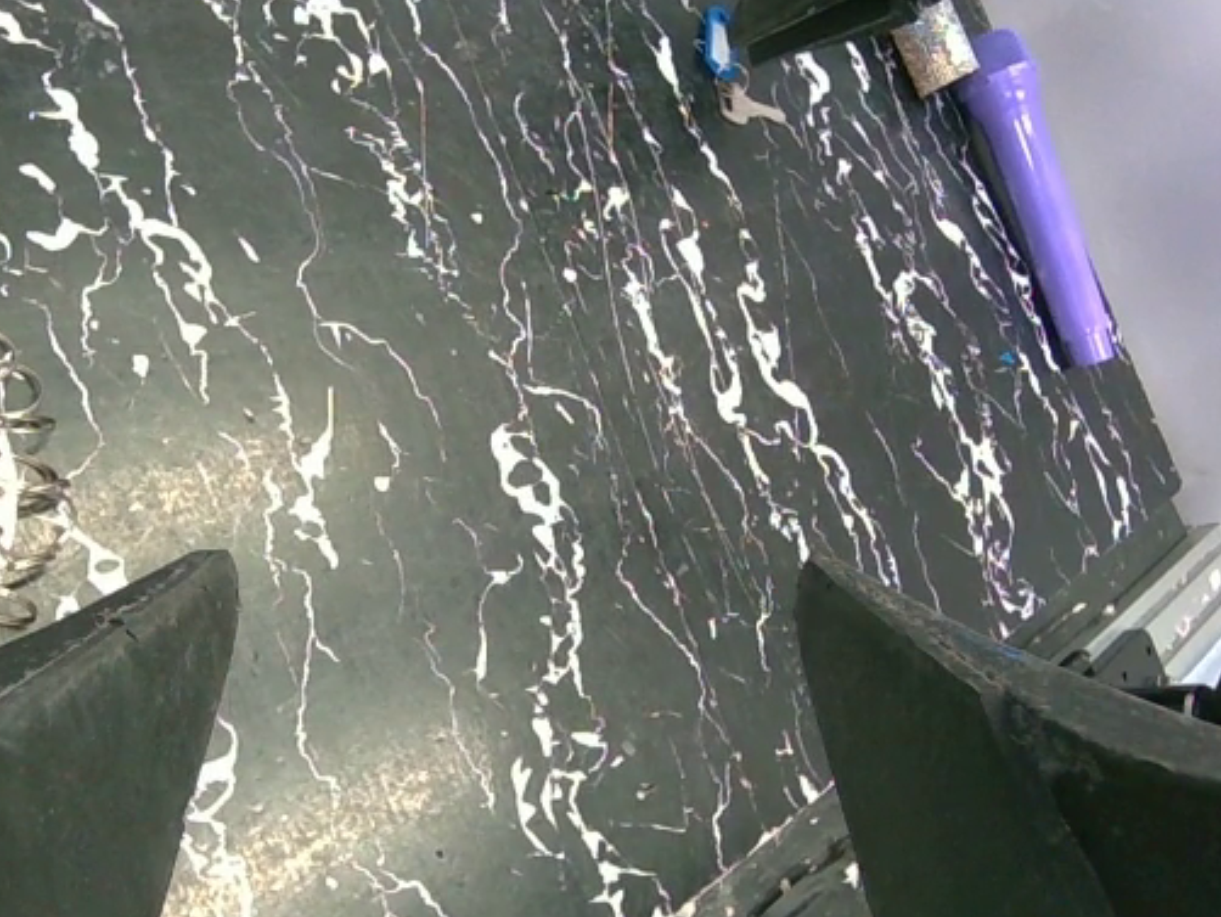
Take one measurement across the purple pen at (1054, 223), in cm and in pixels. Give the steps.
Physical span ~ 23.3 cm
Edge pixels: (979, 37), (1110, 359)
Span in the image = sqrt((1110 - 979)**2 + (359 - 37)**2) = 348 px
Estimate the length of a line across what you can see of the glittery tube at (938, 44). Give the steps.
Physical span ~ 4.1 cm
Edge pixels: (903, 60), (965, 32)
Span in the image = sqrt((965 - 903)**2 + (60 - 32)**2) = 68 px
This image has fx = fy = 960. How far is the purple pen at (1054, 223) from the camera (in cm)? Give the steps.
Distance from the camera = focal length * physical span / span in the image = 960 * 23.3 / 348 = 64.3 cm
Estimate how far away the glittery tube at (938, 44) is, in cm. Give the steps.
Distance from the camera = focal length * physical span / span in the image = 960 * 4.1 / 68 = 57.9 cm
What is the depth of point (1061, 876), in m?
0.077
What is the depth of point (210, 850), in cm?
28.3
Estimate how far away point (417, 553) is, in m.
0.345
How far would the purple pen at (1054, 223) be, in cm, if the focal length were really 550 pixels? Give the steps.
Distance from the camera = focal length * physical span / span in the image = 550 * 23.3 / 348 = 36.8 cm
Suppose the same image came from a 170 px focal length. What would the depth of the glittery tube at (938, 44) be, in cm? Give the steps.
Distance from the camera = focal length * physical span / span in the image = 170 * 4.1 / 68 = 10.2 cm
